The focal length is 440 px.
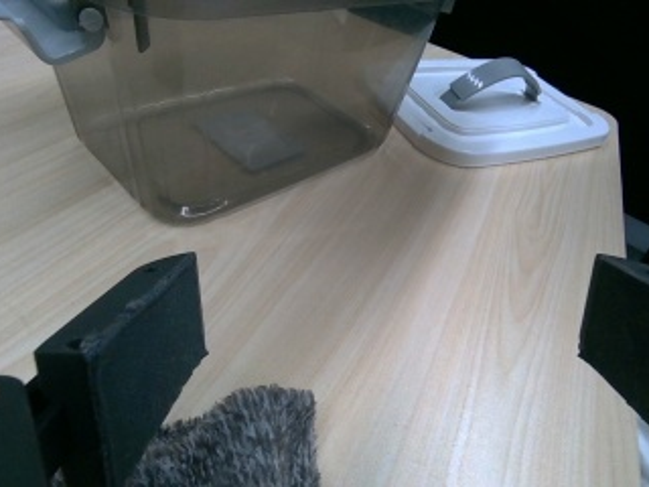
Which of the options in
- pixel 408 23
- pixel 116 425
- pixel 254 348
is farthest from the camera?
pixel 408 23

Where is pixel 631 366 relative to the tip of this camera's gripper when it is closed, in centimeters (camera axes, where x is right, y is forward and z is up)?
(3.8, -3.7, -1.5)

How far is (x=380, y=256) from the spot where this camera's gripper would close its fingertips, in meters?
0.152

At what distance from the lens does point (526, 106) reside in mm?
422

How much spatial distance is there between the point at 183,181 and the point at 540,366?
0.209 m

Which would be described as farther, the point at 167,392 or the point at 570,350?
the point at 570,350

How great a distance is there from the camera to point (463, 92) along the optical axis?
15.67 inches

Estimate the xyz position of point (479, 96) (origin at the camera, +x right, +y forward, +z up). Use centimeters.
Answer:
(15.2, 42.2, 14.4)

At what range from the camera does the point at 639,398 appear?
0.073 m

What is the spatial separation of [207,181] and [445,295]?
146mm

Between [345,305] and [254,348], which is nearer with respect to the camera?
[254,348]

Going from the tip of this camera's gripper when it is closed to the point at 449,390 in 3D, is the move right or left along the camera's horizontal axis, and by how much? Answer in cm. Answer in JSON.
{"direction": "right", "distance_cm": 4.3}

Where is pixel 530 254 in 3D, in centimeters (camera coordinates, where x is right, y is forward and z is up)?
(13.9, 28.7, -0.7)

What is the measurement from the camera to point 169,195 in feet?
0.769

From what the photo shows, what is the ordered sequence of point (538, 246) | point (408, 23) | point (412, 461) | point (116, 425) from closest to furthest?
point (116, 425)
point (412, 461)
point (408, 23)
point (538, 246)

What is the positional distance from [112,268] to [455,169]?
0.836ft

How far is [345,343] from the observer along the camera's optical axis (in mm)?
216

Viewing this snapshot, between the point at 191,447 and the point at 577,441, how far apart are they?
17.0 centimetres

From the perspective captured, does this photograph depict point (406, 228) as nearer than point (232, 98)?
No

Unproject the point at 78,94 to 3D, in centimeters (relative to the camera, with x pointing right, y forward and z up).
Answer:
(-13.4, 24.7, 8.1)

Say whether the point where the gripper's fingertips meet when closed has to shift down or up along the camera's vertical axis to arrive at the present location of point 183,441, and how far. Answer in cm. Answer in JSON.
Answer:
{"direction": "down", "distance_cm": 6.0}

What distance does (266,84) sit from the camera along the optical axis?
8.54 inches

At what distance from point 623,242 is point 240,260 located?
0.918 ft

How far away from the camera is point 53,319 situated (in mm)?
202

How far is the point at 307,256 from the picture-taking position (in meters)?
0.254

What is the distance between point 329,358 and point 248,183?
11.3 centimetres

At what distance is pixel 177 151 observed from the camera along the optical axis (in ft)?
0.705
